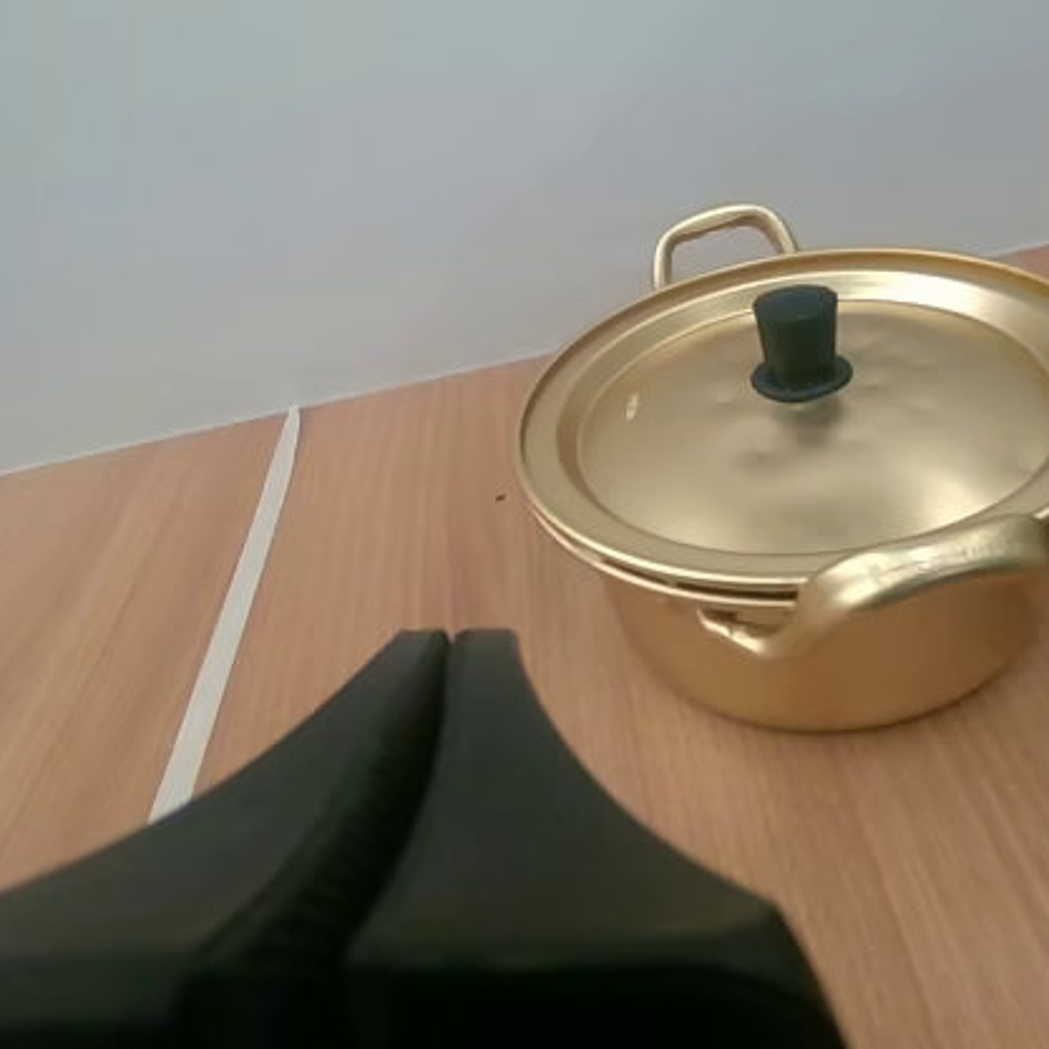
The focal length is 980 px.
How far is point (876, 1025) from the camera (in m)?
0.206
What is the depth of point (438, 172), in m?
0.446
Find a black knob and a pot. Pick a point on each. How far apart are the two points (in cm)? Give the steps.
Black knob: pixel (798, 368), depth ≈ 26.8 cm
Pot: pixel (821, 464), depth ≈ 24.9 cm
Gap in the image plane ≈ 2.6 cm
Depth gap = 26.8 - 24.9 = 1.9 cm
Distance = √(gap in the image plane² + depth gap²) = √(2.6² + 1.9²) = 3.2 cm
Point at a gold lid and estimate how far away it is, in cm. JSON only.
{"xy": [989, 401], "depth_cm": 25.9}
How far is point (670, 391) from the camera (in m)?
0.296
